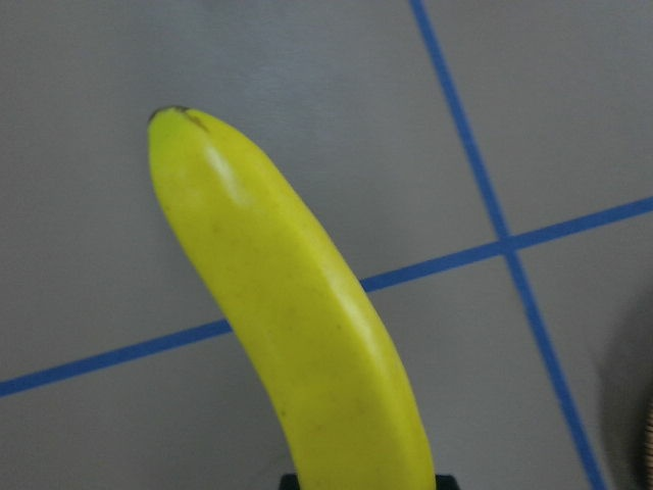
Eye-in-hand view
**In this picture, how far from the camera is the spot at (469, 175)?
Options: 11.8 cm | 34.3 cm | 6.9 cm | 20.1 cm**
34.3 cm

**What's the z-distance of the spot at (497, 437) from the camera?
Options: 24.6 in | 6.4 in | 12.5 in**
12.5 in

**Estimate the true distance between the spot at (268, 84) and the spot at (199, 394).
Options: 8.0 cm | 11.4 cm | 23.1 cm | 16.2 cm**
23.1 cm

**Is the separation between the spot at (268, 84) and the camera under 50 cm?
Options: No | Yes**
Yes

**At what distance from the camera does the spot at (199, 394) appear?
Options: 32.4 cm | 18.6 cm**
32.4 cm

